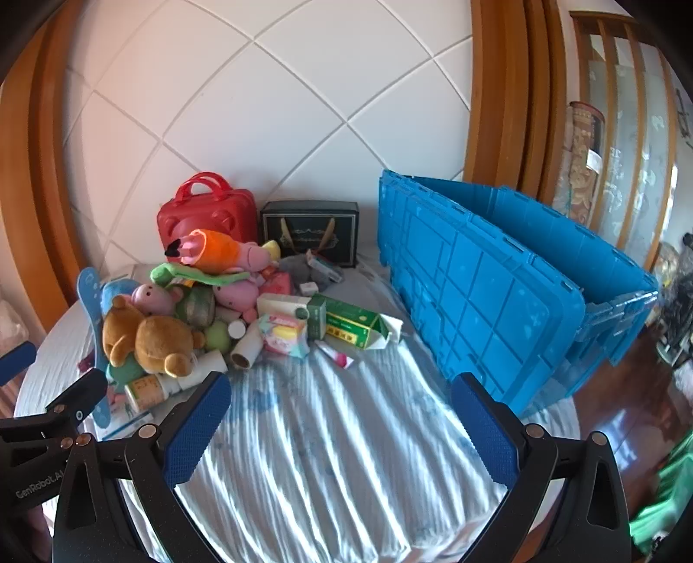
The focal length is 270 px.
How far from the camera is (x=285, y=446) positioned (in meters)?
0.337

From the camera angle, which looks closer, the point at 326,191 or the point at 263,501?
the point at 263,501

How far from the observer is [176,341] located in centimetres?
34.7

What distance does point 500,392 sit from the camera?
0.249 metres

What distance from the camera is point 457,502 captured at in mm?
257

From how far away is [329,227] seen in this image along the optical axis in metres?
0.721

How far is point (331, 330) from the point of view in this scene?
542 mm

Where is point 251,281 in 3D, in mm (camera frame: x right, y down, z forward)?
(-187, -29, 536)

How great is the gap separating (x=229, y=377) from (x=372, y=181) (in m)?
0.741

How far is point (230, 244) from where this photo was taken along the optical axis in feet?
1.589

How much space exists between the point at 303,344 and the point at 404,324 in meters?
0.227

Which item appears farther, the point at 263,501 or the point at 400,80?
the point at 400,80

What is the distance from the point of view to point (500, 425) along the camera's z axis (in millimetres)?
67

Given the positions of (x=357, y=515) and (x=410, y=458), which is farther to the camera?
(x=410, y=458)

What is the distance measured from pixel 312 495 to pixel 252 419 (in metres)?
0.158

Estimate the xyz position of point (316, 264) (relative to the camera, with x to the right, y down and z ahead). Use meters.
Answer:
(-0.065, -0.080, 0.693)

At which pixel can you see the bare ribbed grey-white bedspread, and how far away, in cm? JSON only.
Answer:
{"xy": [346, 454], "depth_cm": 33.0}

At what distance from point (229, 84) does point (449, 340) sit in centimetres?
87.6
